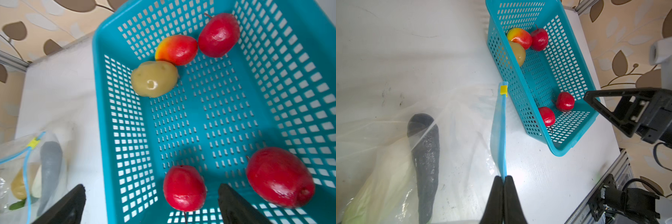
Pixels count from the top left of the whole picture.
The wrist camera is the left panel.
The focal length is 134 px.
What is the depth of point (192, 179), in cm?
18.5
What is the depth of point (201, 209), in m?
0.200
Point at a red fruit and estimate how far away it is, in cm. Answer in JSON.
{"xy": [183, 191], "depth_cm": 17.9}
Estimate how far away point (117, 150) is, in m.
0.202
